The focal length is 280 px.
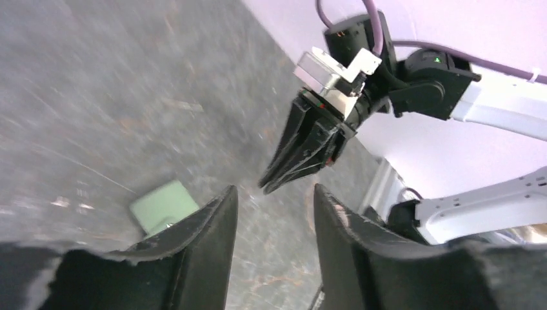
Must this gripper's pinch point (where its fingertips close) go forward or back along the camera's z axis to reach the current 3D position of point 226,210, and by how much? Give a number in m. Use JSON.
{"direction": "back", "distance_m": 0.019}

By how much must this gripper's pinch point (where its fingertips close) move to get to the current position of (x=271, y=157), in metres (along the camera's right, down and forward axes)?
(-0.010, -0.015, 0.392)

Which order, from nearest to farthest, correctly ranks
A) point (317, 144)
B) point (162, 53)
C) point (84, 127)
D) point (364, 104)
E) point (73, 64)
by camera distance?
point (317, 144) → point (364, 104) → point (84, 127) → point (73, 64) → point (162, 53)

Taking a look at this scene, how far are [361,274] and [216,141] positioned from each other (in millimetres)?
430

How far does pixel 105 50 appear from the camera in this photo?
43.0 cm

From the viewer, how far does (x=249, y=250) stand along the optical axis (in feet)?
1.408

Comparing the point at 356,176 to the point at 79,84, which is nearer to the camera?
the point at 79,84

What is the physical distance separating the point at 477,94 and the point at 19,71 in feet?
1.781

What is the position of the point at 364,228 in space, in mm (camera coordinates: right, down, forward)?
(27, 23, 87)

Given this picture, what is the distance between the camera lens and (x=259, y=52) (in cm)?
66.7

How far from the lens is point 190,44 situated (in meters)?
0.545

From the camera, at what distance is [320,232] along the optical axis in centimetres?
14.3

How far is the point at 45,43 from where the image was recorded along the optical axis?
0.381 m

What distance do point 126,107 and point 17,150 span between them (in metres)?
0.137

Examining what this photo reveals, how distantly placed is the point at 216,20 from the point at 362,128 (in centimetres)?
46.4

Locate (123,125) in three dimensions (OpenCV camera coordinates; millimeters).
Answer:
(-221, -43, 396)

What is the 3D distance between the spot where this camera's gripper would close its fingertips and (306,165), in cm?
19.9

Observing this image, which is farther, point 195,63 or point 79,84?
point 195,63

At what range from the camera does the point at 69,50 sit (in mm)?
397

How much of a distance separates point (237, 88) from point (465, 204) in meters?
0.448

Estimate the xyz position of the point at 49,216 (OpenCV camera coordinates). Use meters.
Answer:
(-0.252, 0.066, 0.304)

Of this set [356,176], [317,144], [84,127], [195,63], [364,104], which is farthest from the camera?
[356,176]

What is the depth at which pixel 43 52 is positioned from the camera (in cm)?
37.5

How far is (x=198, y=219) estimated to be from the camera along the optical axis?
0.096 m

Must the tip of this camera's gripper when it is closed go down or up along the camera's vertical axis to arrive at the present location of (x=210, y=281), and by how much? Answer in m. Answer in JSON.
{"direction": "down", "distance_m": 0.027}

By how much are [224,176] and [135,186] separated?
137 mm

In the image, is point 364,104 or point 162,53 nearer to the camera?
point 364,104
